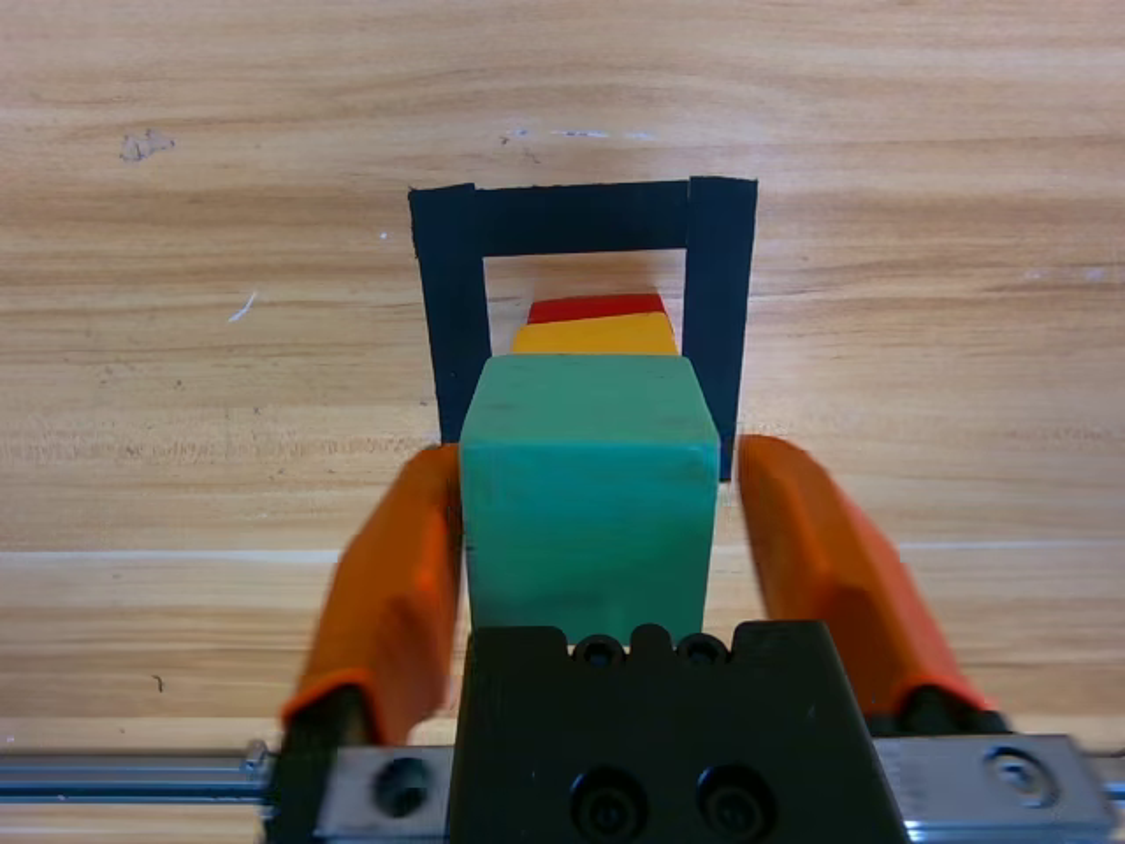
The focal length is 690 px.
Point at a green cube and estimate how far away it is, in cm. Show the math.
Pixel: (587, 449)
Edges: (463, 498), (716, 498)
Span in pixels = 716 - 463 = 253 px
True span ≈ 4.1 cm
Depth = focal length * true span / span in pixels = 690 * 4.1 / 253 = 11.2 cm
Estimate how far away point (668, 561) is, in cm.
11.6
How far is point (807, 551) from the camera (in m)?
0.108
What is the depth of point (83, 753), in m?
0.321
